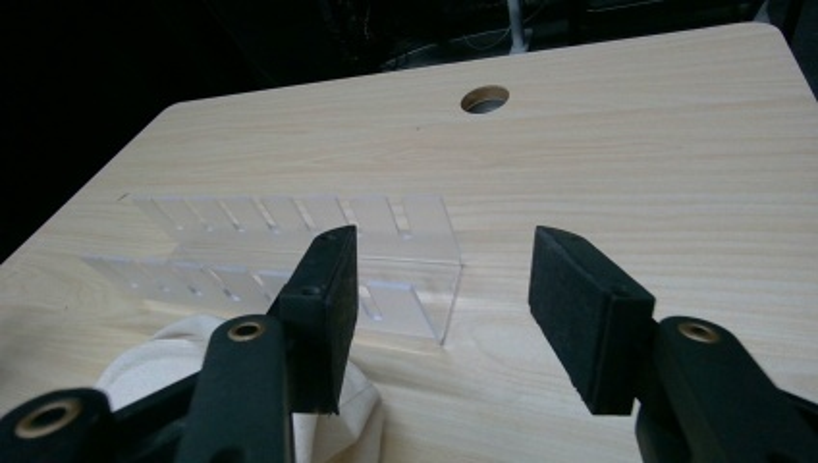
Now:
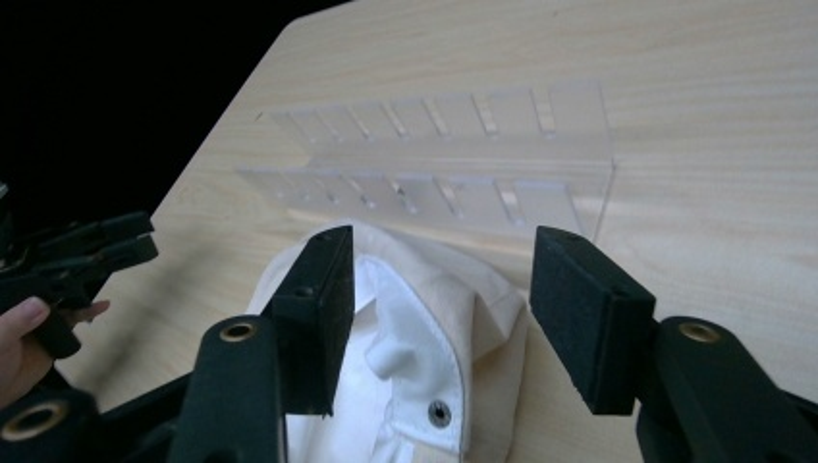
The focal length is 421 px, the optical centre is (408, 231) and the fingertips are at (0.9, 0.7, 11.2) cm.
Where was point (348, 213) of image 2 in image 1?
[211, 306]
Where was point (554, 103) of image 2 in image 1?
[407, 206]
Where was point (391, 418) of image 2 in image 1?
out of view
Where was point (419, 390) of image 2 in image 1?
out of view
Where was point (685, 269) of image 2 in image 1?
[517, 357]
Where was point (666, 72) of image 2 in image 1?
[501, 186]
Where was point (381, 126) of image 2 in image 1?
[251, 217]
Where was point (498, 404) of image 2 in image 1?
out of view
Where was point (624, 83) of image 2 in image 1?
[469, 193]
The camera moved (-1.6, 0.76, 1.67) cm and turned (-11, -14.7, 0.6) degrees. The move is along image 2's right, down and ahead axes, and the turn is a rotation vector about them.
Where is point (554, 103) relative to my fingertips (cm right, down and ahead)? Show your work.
Same point in image 1: (407, 206)
Lens distortion: small
With the camera's turn undone = (407, 206) rotated by (11, 14.7, -0.6) degrees = (519, 120)
Parallax in x = 519 - 554 = -35 px
Pixels from centre = 519 - 408 = 111 px
Depth = (focal length × move right - pixels from centre × move ahead) / parallax = (421 × (-1.6) - 111 × 1.67) / (-35) = (-673.6 - 185.37) / (-35) = -858.97 / (-35) = 24.5 cm
Right of the camera = (x - centre x) × depth / focal length = (554 - 408) × 24.5 / 421 = 8.5 cm
Down from the camera = (y - centre y) × depth / focal length = (103 - 231) × 24.5 / 421 = -7.4 cm
Offset = (right, down, depth) - fingertips = (8.5, -7.4, 24.5) - (0.9, 0.7, 11.2) = (7.6, -8.1, 13.3) cm
Between the fingers? no
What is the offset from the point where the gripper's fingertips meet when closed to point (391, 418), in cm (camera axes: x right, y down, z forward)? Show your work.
Same point in image 1: out of view, so can't triangulate
Depth by eye ≈ 16.7 cm
Right of the camera = (x - centre x) × depth / focal length = (391 - 408) × 16.7 / 421 = -0.7 cm
Down from the camera = (y - centre y) × depth / focal length = (418 - 231) × 16.7 / 421 = 7.4 cm
Offset = (right, down, depth) - fingertips = (-0.7, 7.4, 16.7) - (0.9, 0.7, 11.2) = (-1.6, 6.7, 5.5) cm
Between the fingers? no
